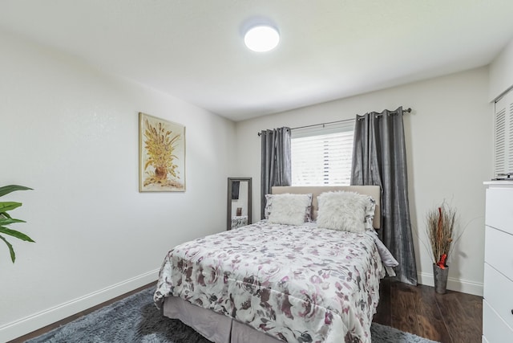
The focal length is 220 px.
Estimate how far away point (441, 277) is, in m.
2.34
